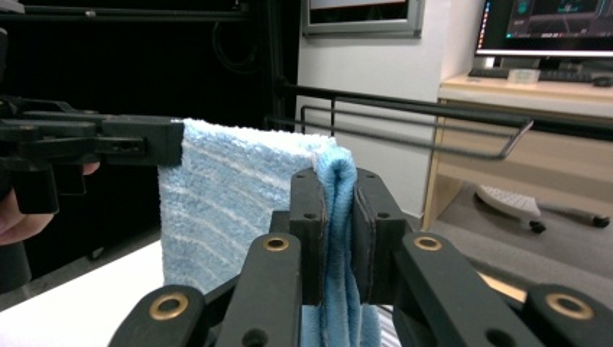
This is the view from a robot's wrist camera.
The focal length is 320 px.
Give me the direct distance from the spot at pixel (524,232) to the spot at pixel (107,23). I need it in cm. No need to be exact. ~201 centimeters
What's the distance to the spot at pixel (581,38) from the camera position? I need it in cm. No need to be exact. ~128 centimeters
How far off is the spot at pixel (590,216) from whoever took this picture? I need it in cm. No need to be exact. ~168 centimeters
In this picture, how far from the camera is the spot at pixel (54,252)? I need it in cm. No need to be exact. ~127 centimeters
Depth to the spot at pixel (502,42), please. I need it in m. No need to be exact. ~1.47 meters
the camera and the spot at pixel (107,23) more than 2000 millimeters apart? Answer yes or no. No
